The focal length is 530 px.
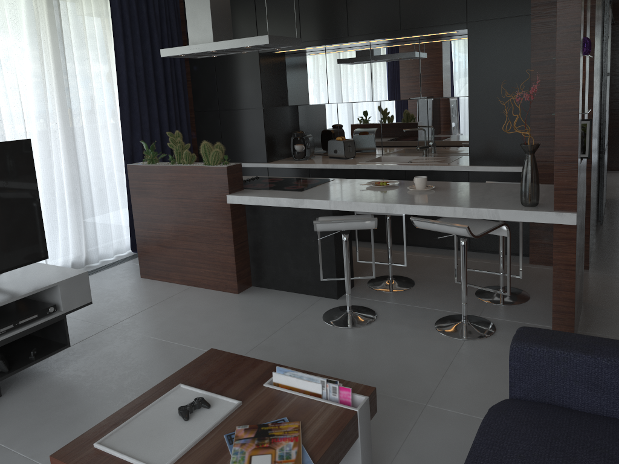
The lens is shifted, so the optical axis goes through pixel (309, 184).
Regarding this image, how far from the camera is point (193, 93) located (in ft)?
19.1

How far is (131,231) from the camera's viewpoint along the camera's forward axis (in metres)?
5.27

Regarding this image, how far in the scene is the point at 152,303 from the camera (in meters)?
3.91

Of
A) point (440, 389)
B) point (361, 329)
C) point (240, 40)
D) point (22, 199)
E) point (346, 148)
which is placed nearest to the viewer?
point (440, 389)

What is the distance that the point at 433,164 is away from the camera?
470 cm

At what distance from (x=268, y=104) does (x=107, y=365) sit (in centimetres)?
316

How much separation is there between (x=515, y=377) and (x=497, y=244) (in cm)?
264

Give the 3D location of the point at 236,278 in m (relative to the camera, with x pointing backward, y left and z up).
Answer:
(-3.96, 0.54, -0.70)

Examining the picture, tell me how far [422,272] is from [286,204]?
52.2 inches

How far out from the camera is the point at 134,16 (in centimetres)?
518

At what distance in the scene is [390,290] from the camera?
3845 millimetres

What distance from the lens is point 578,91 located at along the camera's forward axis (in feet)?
8.59

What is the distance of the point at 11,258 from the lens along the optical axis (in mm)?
2928

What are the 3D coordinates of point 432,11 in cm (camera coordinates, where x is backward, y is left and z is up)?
(-439, -101, 143)

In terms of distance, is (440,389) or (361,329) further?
(361,329)

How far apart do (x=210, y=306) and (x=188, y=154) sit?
3.76 ft

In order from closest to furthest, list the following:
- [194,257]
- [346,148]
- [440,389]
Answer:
[440,389] → [194,257] → [346,148]

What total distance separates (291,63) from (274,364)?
4.04 m

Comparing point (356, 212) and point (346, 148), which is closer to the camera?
point (356, 212)

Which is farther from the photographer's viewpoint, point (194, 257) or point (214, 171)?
point (194, 257)

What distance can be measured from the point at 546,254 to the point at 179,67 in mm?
4019

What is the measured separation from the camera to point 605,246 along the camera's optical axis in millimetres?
4549

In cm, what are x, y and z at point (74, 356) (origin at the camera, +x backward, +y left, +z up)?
(-316, 139, -102)
